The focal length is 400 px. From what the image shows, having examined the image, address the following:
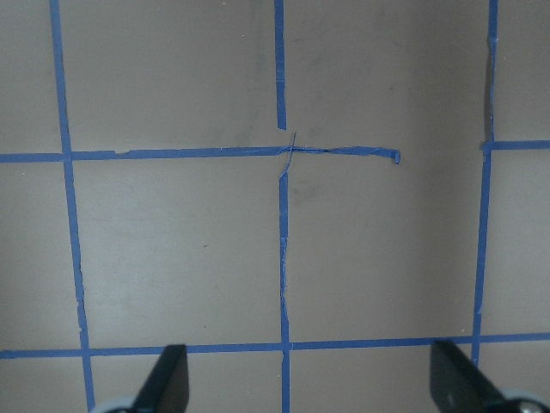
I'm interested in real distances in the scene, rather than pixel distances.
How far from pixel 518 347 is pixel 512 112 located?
0.956 feet

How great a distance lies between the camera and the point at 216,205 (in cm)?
46.6

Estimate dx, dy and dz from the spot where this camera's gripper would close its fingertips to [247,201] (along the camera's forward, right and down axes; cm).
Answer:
(30.6, -4.5, -6.5)

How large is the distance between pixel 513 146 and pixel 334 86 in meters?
0.221

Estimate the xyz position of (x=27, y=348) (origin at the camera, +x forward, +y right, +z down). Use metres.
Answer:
(0.487, -0.306, 0.172)

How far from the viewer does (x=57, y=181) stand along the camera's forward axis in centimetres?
45.7

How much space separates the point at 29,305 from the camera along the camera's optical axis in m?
0.479

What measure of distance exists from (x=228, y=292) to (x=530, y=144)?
39.7 centimetres

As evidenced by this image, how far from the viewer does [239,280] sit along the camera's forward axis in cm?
48.0

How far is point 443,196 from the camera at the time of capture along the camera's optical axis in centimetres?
47.1

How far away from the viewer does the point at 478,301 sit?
1.611 feet

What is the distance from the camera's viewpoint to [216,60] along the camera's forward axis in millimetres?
442

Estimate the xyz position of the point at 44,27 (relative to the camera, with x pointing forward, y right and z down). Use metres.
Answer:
(0.432, -0.253, -0.196)

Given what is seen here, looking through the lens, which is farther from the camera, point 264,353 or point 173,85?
point 264,353

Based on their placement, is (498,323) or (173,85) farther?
(498,323)

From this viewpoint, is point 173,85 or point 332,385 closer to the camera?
point 173,85

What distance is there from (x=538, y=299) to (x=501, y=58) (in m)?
0.295

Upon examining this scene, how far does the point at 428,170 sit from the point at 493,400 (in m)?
0.388

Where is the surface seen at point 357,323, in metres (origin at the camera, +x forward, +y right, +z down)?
(0.492, 0.100, 0.143)

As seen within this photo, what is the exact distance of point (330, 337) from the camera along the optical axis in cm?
49.4

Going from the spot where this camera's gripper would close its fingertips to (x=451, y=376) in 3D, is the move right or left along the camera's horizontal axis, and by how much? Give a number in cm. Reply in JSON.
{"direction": "right", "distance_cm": 4.4}

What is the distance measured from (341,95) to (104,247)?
0.327 meters

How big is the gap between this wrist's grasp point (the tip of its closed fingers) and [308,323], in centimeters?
34.2

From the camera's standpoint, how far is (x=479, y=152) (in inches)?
18.25

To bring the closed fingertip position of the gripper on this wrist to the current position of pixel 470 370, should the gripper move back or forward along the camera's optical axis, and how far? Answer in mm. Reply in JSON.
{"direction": "back", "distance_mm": 40}
